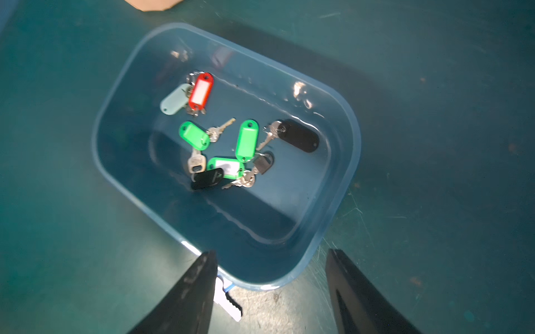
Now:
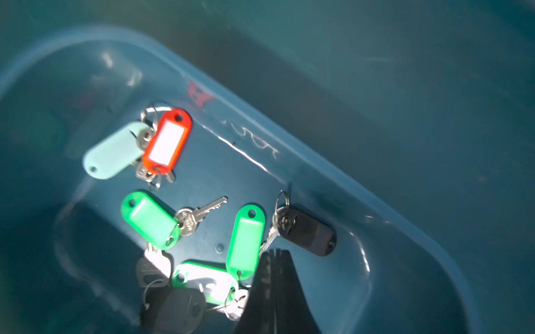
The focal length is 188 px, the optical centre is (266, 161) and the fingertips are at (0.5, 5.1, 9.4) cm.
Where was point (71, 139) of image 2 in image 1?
[153, 100]
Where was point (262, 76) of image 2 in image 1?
[255, 44]
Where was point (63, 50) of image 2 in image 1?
[155, 37]
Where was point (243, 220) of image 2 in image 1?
[244, 129]
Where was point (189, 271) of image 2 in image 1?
[216, 162]
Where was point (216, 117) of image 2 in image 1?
[230, 73]
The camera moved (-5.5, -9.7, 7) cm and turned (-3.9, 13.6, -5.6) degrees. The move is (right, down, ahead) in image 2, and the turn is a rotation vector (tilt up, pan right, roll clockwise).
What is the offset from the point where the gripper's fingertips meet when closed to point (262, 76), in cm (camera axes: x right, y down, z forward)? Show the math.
Same point in image 1: (255, 44)
Lens distortion: small, but non-square pixels can throw off triangulation
Depth by eye ≈ 15.8 cm
Right of the camera ≈ -0.3 cm
Down from the camera ≈ -6.7 cm
From the fingertips = (right, down, depth) − fingertips = (-0.3, -6.7, 15.8) − (0.5, 5.1, 9.4) = (-0.8, -11.8, 6.4) cm
Would the fingertips close on that exact spot? no
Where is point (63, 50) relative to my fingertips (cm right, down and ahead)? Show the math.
Same point in image 1: (155, 37)
Lens distortion: small, but non-square pixels can throw off triangulation
Depth by eye ≈ 8.6 cm
Right of the camera ≈ -9.4 cm
Down from the camera ≈ -4.7 cm
From the fingertips = (right, down, depth) − fingertips = (-9.4, -4.7, 8.6) − (0.5, 5.1, 9.4) = (-9.9, -9.8, -0.8) cm
Would the fingertips close on that exact spot? no
